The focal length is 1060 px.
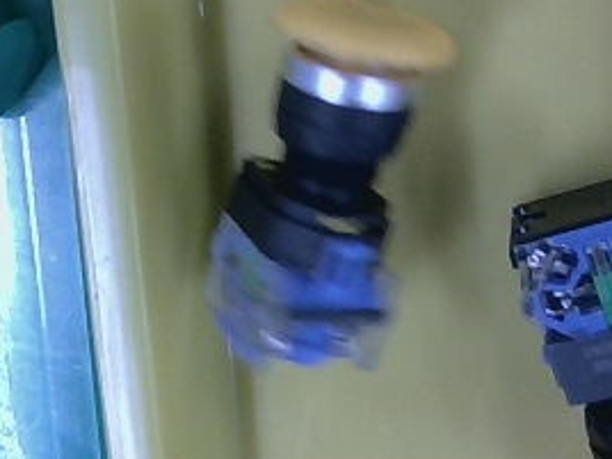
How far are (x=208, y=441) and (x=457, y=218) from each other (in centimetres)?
8.3

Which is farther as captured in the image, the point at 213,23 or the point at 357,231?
the point at 213,23

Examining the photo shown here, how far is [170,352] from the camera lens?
25.1cm

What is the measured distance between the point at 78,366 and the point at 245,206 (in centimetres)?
8.7

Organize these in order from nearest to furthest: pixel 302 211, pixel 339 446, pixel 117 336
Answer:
pixel 302 211 → pixel 117 336 → pixel 339 446

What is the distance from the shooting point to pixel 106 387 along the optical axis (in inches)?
9.74

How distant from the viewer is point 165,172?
0.786 feet

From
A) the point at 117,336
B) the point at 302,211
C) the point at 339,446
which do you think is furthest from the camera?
the point at 339,446

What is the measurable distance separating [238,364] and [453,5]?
104 millimetres

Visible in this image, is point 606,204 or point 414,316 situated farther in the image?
point 414,316

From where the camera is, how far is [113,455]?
9.96 inches

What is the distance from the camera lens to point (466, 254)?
25.3 cm

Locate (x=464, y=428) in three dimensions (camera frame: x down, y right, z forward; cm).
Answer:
(4.9, 3.9, 26.7)

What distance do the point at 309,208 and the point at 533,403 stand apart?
0.087 m

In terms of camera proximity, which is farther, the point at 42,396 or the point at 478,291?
the point at 42,396

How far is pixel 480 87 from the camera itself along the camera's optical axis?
239 mm

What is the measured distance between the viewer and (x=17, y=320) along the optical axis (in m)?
0.280

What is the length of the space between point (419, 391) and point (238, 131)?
0.258ft

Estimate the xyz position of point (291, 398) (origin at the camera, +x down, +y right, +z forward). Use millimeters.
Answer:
(43, -4, 272)

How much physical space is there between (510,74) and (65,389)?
0.142 m

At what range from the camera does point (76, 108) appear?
22.6 cm

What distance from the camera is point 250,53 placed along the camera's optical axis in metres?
0.245

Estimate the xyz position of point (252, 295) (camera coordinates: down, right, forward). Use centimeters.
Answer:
(1.4, -1.1, 22.2)
